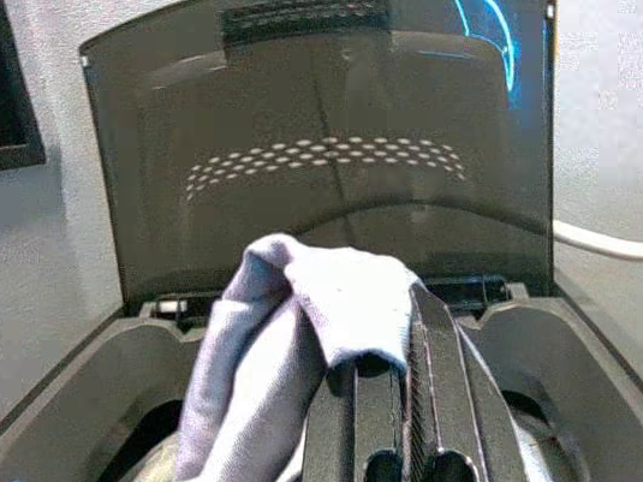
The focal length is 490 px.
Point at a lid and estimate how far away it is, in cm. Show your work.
Position in the image: (365, 111)
Edges: (100, 143), (551, 130)
Apparent span = √((551 - 100)² + (143 - 130)²) = 451 px
True span ≈ 40.7 cm
Distance from the camera = focal length · true span / apparent span = 490 · 40.7 / 451 = 44.2 cm
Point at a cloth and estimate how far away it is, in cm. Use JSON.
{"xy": [301, 309], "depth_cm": 9.6}
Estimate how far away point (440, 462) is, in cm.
6.8
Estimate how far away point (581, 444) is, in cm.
37.7
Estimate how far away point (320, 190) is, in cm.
46.4
